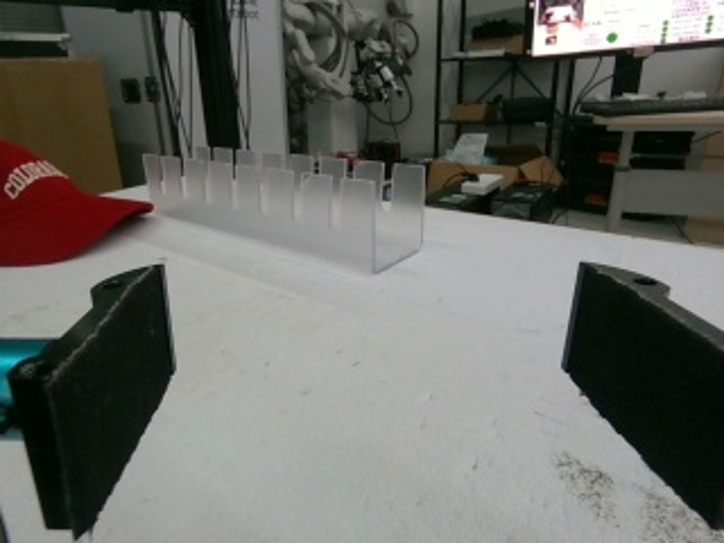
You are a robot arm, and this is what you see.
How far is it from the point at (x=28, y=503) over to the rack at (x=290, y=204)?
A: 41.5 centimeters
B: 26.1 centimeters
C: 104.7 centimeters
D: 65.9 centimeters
B
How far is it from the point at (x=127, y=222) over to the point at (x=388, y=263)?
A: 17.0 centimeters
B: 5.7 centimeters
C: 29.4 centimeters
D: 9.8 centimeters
C
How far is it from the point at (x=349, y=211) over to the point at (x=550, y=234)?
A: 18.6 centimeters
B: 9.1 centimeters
A
